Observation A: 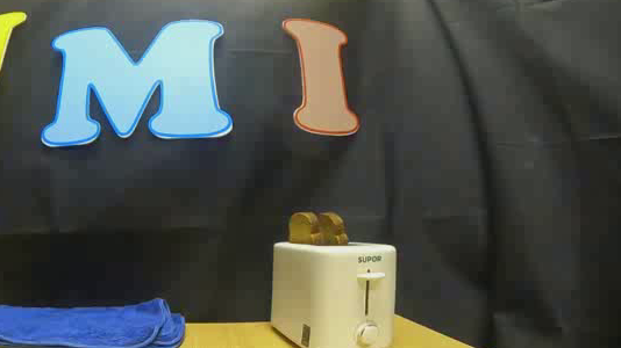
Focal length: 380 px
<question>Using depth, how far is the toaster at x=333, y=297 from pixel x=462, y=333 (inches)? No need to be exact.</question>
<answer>Approx. 16 inches.</answer>
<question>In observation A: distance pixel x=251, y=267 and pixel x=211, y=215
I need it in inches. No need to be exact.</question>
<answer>Approx. 5 inches.</answer>
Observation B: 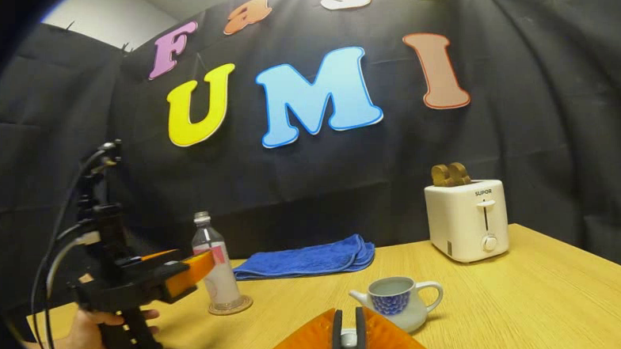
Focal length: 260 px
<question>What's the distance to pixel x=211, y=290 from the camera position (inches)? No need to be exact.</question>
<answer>Approx. 15 inches.</answer>
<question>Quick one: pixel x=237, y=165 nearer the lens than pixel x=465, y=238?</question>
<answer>No.</answer>
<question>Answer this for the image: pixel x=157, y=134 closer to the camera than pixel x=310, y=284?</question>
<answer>No.</answer>
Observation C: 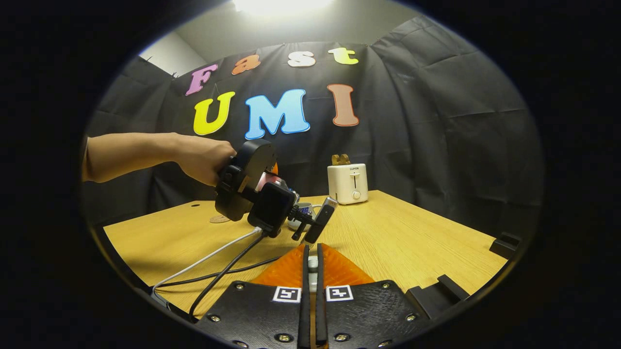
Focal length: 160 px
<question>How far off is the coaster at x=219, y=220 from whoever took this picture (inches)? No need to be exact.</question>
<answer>Approx. 18 inches.</answer>
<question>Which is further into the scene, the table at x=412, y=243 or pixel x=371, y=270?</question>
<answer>The table at x=412, y=243.</answer>
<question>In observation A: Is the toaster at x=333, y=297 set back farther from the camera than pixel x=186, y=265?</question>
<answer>No.</answer>
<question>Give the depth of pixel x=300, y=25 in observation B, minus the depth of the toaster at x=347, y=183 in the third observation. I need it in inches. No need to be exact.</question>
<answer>9 inches.</answer>
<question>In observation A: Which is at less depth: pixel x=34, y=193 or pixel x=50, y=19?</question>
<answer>Pixel x=34, y=193.</answer>
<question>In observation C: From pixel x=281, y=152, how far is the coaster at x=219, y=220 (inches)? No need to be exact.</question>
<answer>Approx. 19 inches.</answer>
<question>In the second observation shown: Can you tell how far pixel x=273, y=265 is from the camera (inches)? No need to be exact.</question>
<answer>Approx. 22 inches.</answer>
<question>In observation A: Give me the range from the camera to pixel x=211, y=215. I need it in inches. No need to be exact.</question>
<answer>Approx. 25 inches.</answer>
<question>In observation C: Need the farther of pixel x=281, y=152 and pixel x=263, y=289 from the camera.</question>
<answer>Pixel x=281, y=152.</answer>
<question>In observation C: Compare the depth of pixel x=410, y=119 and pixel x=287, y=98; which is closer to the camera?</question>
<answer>Pixel x=410, y=119.</answer>
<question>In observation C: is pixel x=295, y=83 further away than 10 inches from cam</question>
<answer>Yes.</answer>
